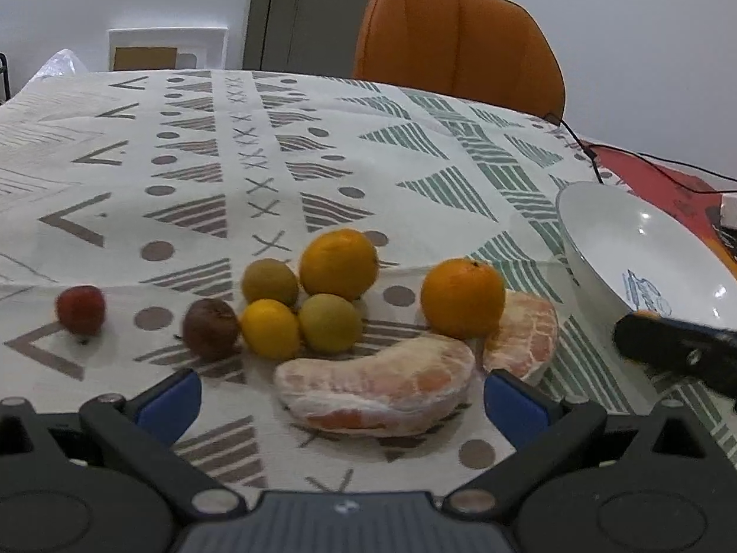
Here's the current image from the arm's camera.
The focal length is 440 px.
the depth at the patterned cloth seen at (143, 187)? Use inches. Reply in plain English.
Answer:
The camera's distance to the patterned cloth seen at (143, 187) comes out to 10.0 inches.
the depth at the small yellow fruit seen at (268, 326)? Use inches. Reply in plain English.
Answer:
The camera's distance to the small yellow fruit seen at (268, 326) comes out to 7.0 inches.
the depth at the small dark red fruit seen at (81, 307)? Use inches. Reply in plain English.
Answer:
The camera's distance to the small dark red fruit seen at (81, 307) comes out to 6.4 inches.
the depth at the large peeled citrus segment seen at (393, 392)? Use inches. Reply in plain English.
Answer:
The camera's distance to the large peeled citrus segment seen at (393, 392) comes out to 6.4 inches.
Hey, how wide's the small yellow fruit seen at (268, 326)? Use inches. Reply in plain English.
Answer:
The width across the small yellow fruit seen at (268, 326) works out to 0.9 inches.
